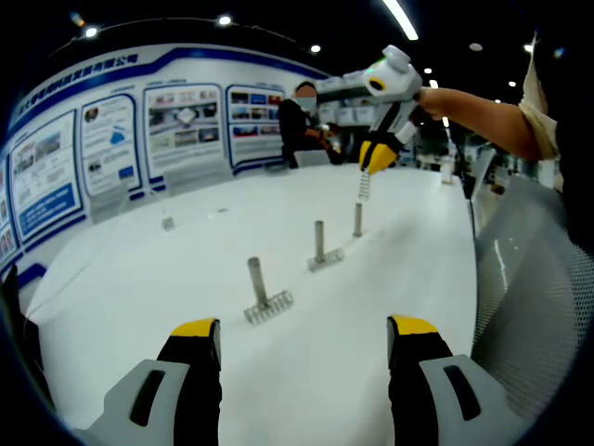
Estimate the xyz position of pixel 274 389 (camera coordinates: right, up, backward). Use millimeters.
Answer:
(-20, -122, -110)

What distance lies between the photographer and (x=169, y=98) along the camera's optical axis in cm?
142.1

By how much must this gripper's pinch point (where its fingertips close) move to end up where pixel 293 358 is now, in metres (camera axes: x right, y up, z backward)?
(-0.009, -0.050, -0.023)

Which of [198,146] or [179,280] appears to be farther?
[198,146]

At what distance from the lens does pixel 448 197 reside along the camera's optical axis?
578mm

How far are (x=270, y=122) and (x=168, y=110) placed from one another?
55.11 inches

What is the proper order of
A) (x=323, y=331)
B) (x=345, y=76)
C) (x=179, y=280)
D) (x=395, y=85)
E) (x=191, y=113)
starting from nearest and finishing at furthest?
(x=323, y=331) → (x=395, y=85) → (x=179, y=280) → (x=191, y=113) → (x=345, y=76)

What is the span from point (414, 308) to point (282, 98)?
3.04 metres

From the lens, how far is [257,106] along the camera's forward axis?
7.293 feet

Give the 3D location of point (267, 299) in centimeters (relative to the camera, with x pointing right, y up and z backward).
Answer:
(-3.5, -7.7, -20.0)

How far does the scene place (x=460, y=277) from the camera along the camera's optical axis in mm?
198

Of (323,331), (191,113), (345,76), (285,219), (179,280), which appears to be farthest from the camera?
(345,76)

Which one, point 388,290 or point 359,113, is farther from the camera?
point 359,113

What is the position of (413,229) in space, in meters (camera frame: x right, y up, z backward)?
(0.230, -0.003, -0.354)

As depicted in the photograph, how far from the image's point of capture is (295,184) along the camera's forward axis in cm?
83.5

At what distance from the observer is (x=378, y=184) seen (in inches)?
30.51

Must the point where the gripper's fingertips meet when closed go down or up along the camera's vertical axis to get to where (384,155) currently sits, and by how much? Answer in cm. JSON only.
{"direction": "up", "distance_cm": 15.7}

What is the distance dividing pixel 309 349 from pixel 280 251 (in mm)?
180

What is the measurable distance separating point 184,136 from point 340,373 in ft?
7.65

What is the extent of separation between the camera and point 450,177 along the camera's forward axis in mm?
766

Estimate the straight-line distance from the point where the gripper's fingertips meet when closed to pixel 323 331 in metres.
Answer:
0.06

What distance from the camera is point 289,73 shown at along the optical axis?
2370 millimetres

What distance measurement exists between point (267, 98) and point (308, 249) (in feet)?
8.97

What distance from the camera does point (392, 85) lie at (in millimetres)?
196

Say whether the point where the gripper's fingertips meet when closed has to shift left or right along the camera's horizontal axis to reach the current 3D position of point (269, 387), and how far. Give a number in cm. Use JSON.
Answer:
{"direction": "left", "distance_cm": 2.7}

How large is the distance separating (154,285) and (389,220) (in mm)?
460
